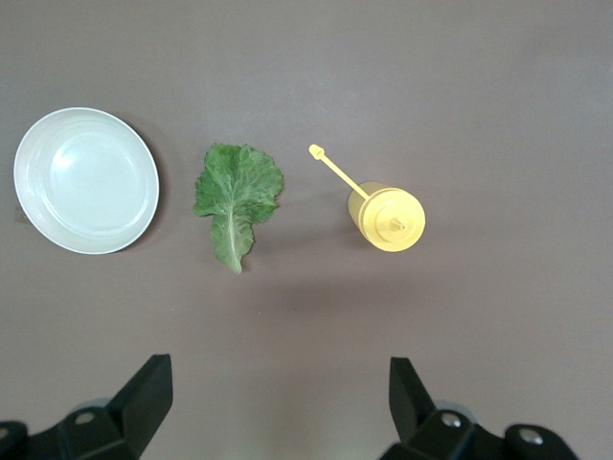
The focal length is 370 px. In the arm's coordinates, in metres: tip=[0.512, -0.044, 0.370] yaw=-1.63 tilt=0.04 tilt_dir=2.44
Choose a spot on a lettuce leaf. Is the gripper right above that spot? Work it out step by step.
Lettuce leaf: pixel (239, 184)
Going straight down, the gripper lands at: (305, 234)
Gap right in the image ≈ -0.086 m
Gap up in the image ≈ 0.073 m
Image right, in the arm's axes = (cos(yaw), sin(yaw)) = (cos(-1.63), sin(-1.63)) = (-0.059, -0.998)
Image up, in the arm's axes = (-sin(yaw), cos(yaw)) = (0.998, -0.059)
Move = gap right × image right + gap up × image up = -0.086 × (-0.059, -0.998) + 0.073 × (0.998, -0.059) = (0.078, 0.082) m
Target = tip + move = (0.512, -0.044) + (0.078, 0.082) = (0.590, 0.038) m
Distance to move = √(0.078² + 0.082²) = 0.113 m
Lined up (within 0.02 m)? 0.113 ≥ 0.02, so no
